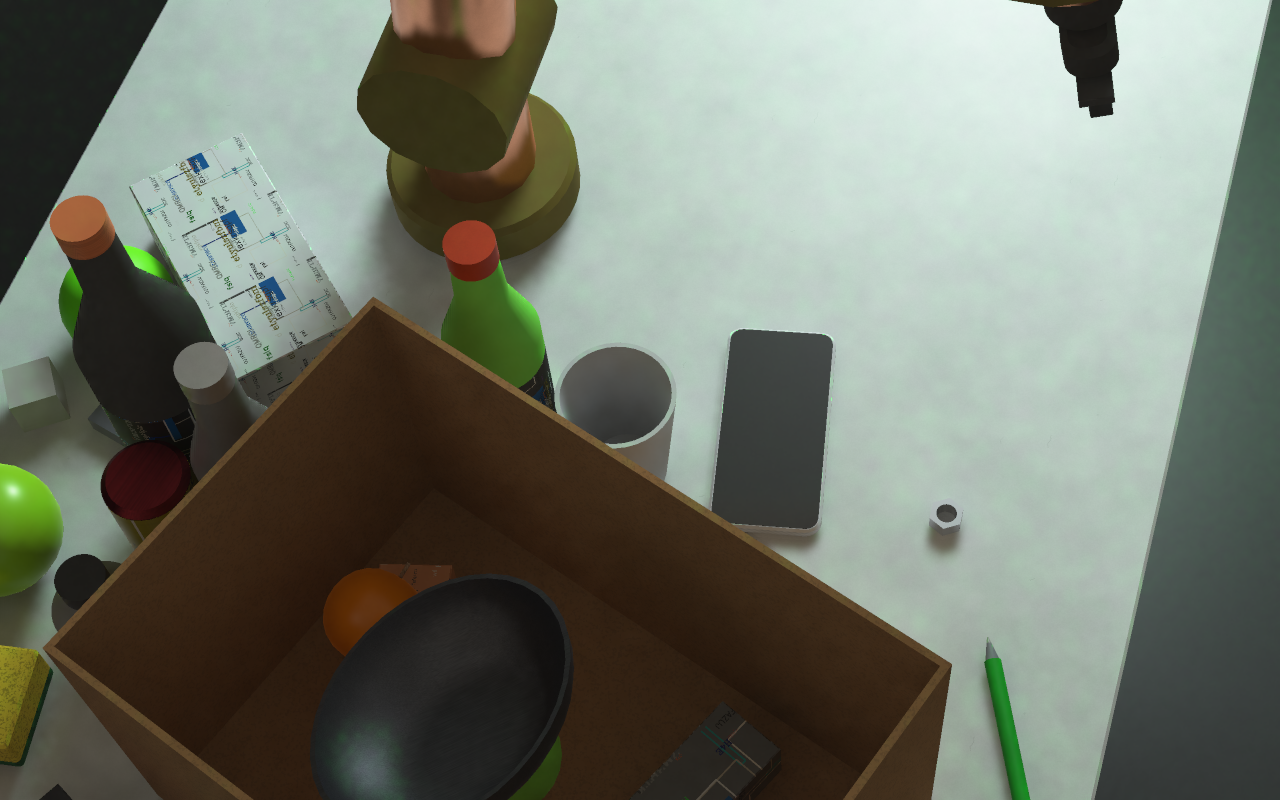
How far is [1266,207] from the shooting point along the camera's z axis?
7.266 feet

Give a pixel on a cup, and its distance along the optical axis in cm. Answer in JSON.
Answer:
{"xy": [622, 401], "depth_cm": 132.4}

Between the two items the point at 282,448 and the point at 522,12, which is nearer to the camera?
the point at 282,448

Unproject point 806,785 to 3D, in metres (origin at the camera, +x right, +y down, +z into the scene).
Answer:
(0.098, 0.227, 1.225)

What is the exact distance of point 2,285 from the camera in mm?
1661

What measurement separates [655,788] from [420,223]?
0.437 meters

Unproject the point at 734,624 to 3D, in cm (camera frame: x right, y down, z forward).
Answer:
(5.3, 12.6, 117.1)

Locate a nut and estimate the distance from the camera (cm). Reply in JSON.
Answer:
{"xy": [949, 508], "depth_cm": 130.8}

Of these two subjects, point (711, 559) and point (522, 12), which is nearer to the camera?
point (711, 559)

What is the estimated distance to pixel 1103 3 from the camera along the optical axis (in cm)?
110.7

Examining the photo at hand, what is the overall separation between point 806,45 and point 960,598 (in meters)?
0.449

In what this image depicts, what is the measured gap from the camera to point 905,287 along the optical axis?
1.399 meters

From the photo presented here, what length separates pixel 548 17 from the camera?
4.421 feet

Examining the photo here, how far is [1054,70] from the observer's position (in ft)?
4.866

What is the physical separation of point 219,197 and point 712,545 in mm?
486

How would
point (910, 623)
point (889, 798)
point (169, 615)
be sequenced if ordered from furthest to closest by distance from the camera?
point (910, 623) > point (169, 615) > point (889, 798)

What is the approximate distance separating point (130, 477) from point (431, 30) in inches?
12.68

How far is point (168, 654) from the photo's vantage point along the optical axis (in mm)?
1167

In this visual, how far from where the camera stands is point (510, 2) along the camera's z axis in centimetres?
127.6
